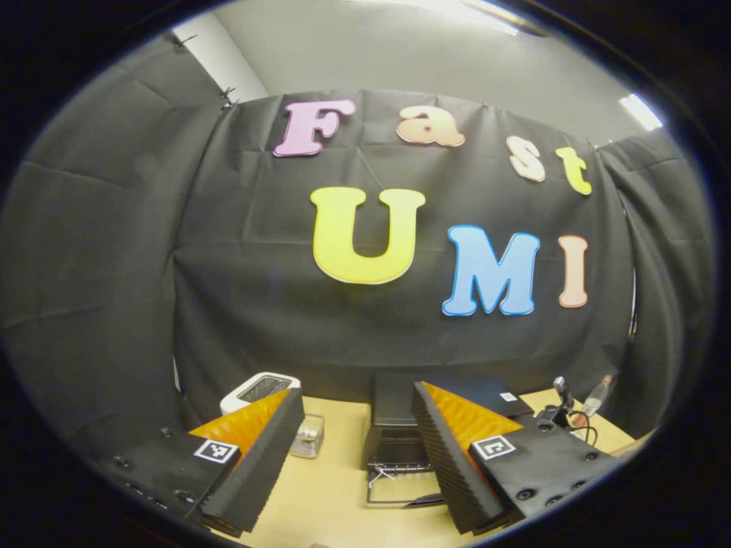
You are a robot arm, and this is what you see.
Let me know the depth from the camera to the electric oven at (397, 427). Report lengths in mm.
353mm
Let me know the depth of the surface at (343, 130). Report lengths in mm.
729mm
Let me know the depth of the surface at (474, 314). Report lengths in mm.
699mm
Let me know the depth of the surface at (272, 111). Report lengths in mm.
722mm
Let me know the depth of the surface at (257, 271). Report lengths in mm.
707mm
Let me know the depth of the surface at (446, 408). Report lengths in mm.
106mm
